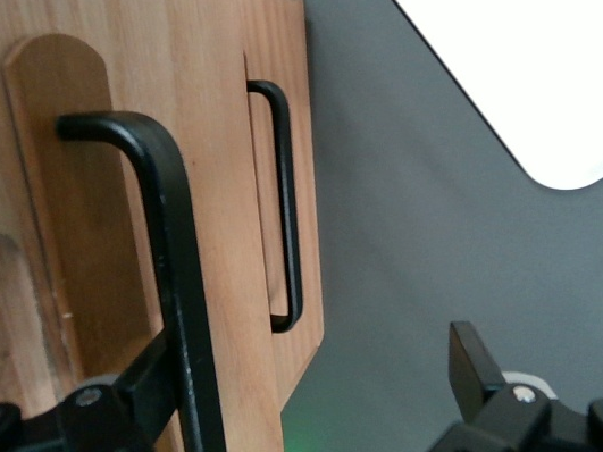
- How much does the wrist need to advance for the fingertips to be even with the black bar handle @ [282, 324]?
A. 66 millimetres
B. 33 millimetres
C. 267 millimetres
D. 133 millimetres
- D
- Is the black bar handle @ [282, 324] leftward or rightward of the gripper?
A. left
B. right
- A
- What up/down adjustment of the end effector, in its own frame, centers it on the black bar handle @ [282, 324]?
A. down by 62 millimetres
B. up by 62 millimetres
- A
